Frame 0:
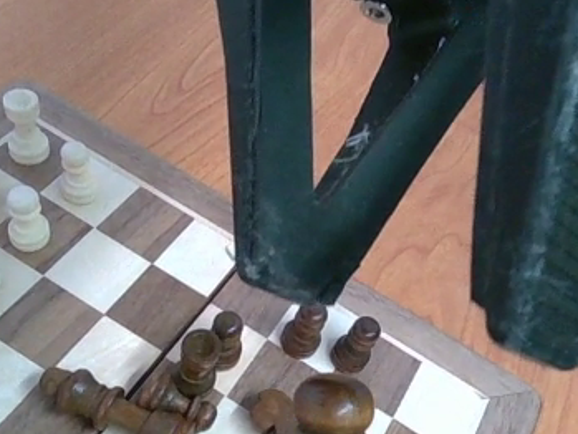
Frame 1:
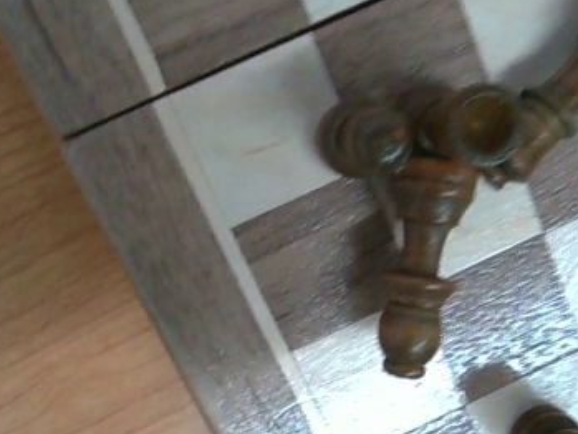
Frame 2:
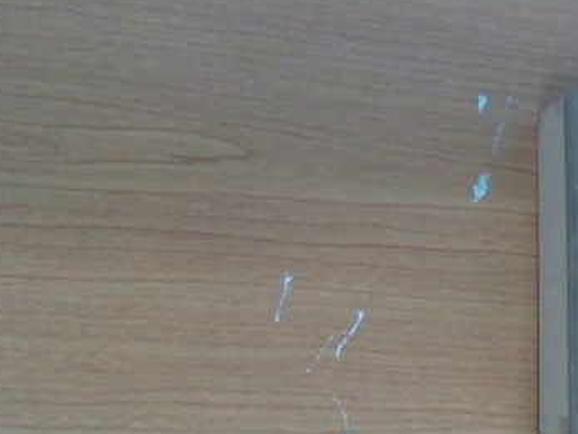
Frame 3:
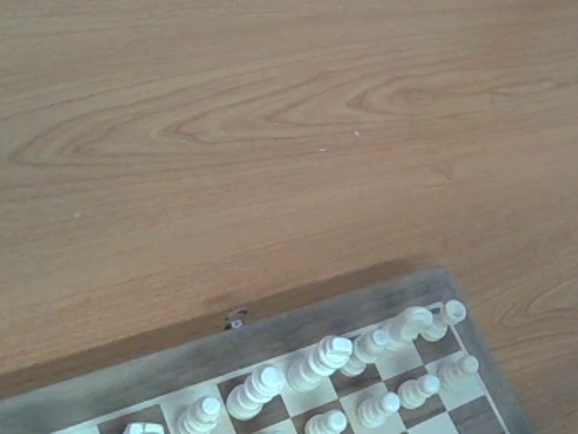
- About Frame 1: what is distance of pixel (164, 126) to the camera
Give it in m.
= 0.13
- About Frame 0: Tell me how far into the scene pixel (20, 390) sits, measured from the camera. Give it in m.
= 0.23
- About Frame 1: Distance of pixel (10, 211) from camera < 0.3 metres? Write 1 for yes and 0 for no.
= 1
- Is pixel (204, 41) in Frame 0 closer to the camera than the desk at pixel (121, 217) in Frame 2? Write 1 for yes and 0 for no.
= 0
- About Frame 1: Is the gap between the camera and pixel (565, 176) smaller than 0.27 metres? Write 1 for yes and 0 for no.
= 1
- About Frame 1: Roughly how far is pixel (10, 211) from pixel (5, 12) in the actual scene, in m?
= 0.05
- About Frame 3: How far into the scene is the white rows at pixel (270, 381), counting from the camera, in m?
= 0.29
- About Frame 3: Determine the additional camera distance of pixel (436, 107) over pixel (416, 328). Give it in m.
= 0.18
